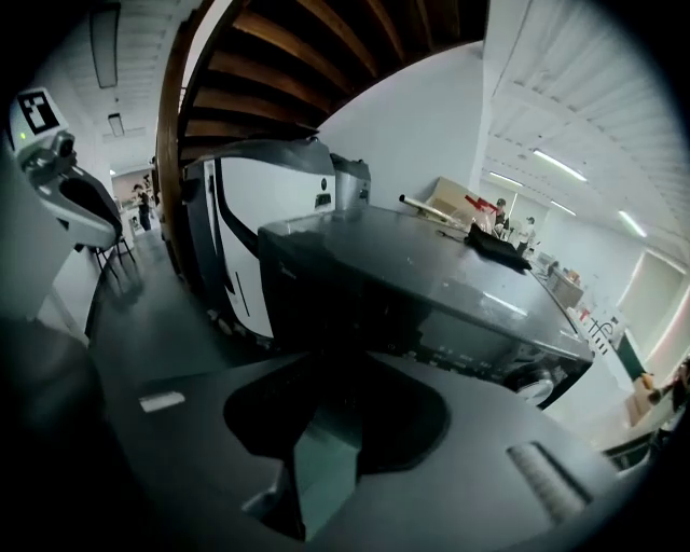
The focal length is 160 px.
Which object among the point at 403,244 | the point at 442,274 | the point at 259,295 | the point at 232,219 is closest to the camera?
the point at 442,274

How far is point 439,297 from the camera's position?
0.153 metres

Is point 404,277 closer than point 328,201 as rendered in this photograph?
Yes

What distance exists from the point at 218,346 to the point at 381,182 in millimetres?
1814

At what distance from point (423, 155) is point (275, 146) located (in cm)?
128.3

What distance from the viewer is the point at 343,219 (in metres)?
0.389

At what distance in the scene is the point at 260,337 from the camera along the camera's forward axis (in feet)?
2.767

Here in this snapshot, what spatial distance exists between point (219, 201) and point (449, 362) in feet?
2.430

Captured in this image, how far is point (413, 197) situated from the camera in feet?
4.322

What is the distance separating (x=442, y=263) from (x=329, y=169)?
2.050ft

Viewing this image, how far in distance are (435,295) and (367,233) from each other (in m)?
0.190

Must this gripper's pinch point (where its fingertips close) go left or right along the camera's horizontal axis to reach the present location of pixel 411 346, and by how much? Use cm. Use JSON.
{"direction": "right", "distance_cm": 8.6}

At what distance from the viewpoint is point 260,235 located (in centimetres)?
28.3

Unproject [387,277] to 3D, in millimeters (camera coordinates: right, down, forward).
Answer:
(48, 6, 174)

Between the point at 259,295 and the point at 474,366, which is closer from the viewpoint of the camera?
the point at 474,366

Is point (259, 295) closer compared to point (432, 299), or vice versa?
point (432, 299)

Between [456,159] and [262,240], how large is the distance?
158.1 cm

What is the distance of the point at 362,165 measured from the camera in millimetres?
1091

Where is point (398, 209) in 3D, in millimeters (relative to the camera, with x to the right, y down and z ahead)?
(509, -582, 1415)

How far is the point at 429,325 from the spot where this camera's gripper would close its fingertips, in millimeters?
108

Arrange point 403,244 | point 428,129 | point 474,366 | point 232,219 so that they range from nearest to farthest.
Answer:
point 474,366
point 403,244
point 232,219
point 428,129

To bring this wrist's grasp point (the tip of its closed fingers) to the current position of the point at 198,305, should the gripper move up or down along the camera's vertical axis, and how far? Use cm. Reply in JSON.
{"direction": "down", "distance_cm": 22.5}

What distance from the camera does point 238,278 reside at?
60.5 centimetres

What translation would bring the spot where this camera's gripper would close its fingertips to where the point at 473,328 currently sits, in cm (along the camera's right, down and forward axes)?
(13.5, 0.2, 2.5)

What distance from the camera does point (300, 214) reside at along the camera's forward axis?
0.540 meters

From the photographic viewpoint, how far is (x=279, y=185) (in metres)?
0.454

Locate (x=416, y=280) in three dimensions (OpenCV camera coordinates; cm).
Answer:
(8.3, 1.0, 17.5)
